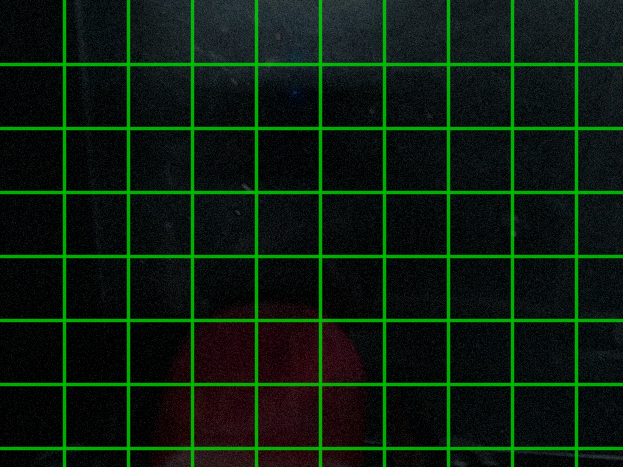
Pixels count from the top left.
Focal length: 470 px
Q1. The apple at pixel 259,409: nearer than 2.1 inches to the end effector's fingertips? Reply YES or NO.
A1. YES.

